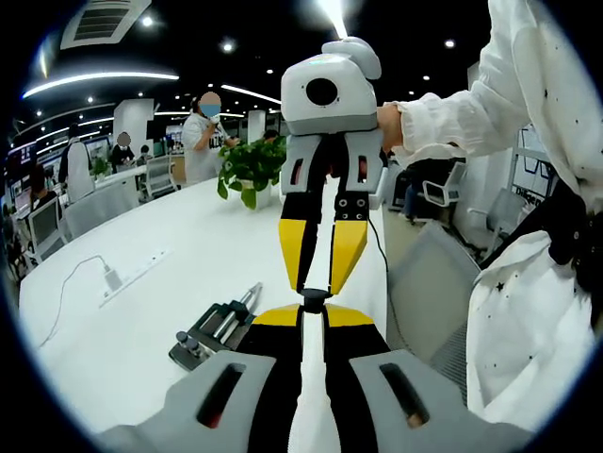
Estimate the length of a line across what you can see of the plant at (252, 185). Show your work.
Physical span ≈ 25.9 cm
Edges: (252, 143), (252, 209)
Span in pixels = 209 - 143 = 66 px
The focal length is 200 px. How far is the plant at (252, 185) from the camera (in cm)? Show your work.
Distance = focal length × physical span / span in pixels = 200 × 25.9 / 66 = 78.5 cm
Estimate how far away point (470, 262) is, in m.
0.240
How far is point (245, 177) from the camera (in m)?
0.735
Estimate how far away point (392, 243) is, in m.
1.990
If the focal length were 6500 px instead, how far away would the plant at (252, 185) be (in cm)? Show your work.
Distance = focal length × physical span / span in pixels = 6500 × 25.9 / 66 = 2550.8 cm
